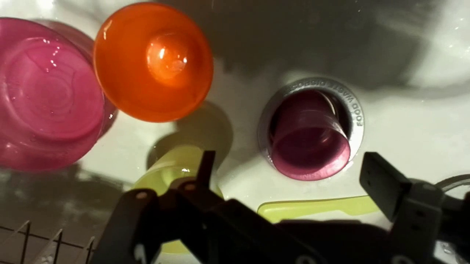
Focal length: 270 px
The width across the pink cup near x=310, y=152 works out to 2.9 in.
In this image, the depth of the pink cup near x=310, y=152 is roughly 11.6 in.
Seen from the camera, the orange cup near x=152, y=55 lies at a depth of 9.7 in.
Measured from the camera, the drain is 10.9 in away.
